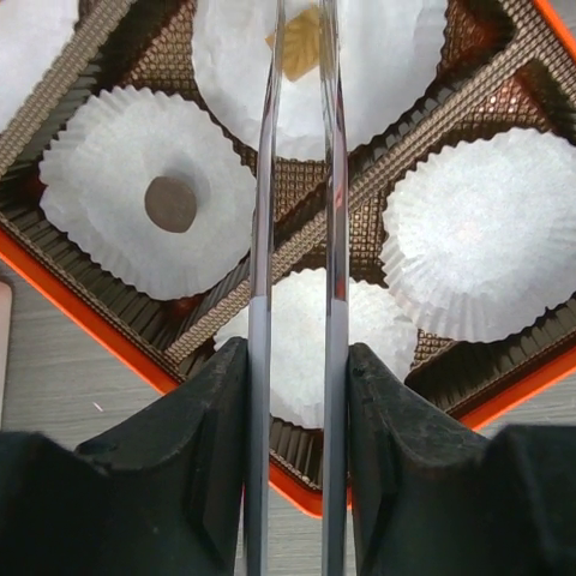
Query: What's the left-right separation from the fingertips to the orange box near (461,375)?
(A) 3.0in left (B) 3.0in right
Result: (B) 3.0in right
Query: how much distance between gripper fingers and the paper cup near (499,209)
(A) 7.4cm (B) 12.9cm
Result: (B) 12.9cm
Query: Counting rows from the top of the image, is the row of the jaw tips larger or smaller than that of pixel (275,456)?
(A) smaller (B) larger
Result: (A) smaller
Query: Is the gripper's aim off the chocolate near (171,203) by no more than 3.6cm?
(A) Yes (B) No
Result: (B) No
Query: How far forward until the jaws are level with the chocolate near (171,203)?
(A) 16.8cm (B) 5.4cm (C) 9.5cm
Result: (C) 9.5cm
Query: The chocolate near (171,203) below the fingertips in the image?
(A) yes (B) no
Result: (B) no
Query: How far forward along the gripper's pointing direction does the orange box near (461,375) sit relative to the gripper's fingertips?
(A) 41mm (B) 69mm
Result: (A) 41mm
